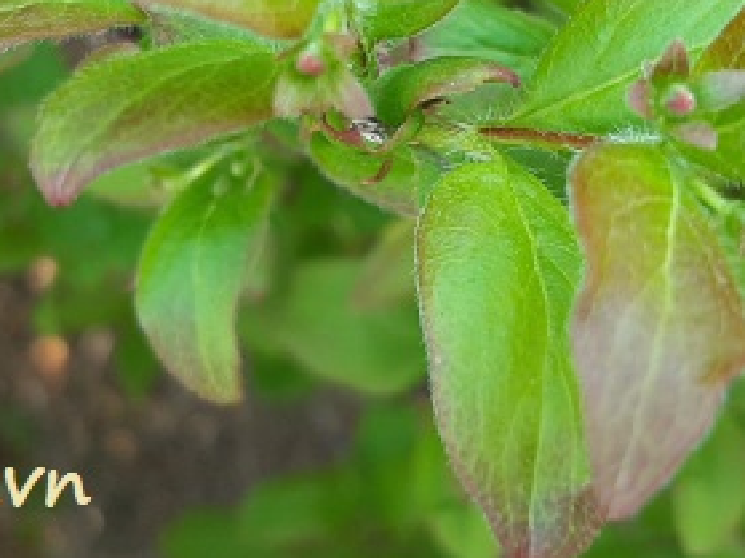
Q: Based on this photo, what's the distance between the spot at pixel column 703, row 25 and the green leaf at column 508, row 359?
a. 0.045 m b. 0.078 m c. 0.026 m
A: a. 0.045 m
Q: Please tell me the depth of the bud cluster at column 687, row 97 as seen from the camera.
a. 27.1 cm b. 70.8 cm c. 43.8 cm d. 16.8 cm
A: a. 27.1 cm
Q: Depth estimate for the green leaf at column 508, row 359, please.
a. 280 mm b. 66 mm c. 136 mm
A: a. 280 mm
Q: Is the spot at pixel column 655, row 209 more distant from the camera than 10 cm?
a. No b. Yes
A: b. Yes
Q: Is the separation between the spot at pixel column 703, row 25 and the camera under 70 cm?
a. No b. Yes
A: b. Yes
